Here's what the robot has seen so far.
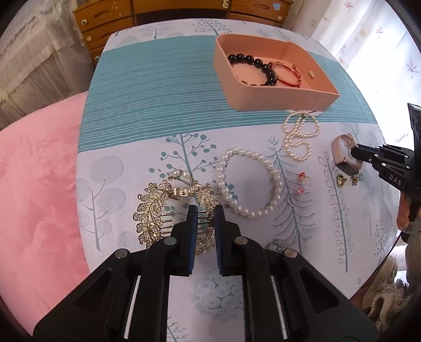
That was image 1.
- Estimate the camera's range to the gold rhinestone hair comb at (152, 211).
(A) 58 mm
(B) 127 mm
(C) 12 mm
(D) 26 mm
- (B)
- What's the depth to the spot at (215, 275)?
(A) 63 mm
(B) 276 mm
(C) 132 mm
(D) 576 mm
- (C)
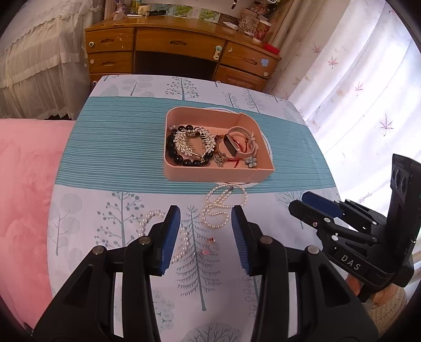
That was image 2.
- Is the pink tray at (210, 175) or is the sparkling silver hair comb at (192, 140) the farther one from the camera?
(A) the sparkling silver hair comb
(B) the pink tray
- (A)
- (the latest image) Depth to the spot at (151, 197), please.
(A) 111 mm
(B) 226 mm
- (B)
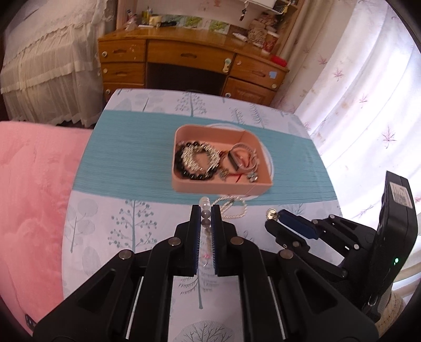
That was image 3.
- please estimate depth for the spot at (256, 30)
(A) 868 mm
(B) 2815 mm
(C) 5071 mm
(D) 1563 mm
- (A)
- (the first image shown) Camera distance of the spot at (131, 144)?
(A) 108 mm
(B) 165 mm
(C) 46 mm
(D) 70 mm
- (B)
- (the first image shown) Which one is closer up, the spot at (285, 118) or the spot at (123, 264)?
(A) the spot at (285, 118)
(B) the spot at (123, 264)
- (B)
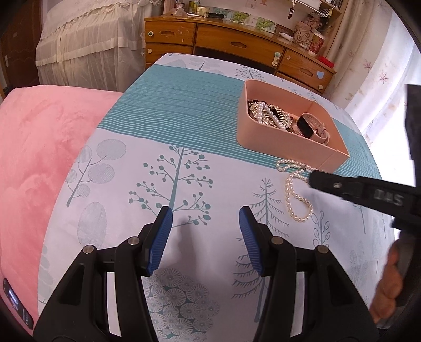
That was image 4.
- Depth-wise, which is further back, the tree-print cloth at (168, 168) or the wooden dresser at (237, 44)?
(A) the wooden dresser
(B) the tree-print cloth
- (A)
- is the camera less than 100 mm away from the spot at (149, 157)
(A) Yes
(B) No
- (B)
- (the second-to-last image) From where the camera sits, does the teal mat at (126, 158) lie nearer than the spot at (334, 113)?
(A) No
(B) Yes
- (B)
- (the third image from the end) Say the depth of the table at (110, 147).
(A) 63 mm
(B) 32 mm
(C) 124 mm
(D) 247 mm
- (D)
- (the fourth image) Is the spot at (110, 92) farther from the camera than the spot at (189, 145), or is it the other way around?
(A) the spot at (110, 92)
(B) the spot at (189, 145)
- (A)
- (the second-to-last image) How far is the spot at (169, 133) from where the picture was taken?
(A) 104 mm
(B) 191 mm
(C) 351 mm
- (C)
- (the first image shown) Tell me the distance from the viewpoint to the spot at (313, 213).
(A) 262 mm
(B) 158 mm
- (B)
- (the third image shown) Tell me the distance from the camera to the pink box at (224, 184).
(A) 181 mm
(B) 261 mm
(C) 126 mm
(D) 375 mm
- (B)
